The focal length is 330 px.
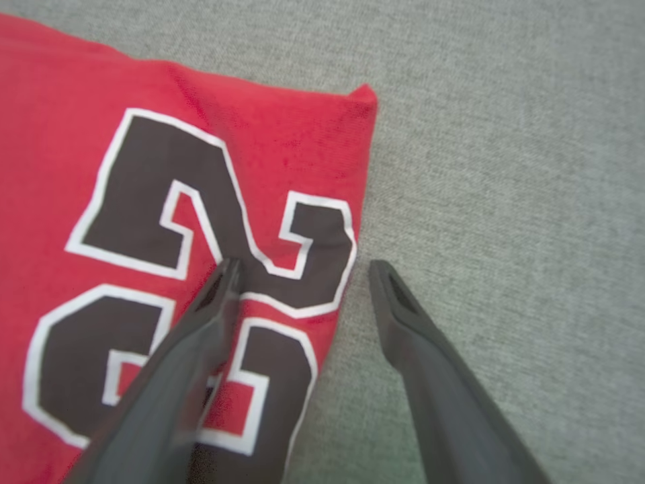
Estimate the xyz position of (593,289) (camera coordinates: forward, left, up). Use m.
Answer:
(0.107, -0.083, -0.015)

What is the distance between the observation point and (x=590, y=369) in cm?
10.2

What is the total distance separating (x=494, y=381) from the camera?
100 millimetres

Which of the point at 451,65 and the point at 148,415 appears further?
the point at 451,65

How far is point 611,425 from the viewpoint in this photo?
3.90 inches

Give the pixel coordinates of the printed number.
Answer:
[211, 202]

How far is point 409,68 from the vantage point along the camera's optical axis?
124 mm

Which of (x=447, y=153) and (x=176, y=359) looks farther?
(x=447, y=153)

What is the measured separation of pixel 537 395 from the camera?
10.0 centimetres

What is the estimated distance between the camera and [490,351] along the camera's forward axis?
0.102m

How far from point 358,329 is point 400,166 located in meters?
0.055

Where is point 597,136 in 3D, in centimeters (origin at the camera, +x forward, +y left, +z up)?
(12.1, -9.6, 3.7)

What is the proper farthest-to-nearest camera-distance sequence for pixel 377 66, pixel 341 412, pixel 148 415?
1. pixel 377 66
2. pixel 341 412
3. pixel 148 415

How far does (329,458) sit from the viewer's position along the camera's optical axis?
9.4cm

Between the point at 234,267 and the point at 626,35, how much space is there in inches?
6.99

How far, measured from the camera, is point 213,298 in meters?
0.087

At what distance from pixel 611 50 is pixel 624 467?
0.146m

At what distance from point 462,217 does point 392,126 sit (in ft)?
0.127
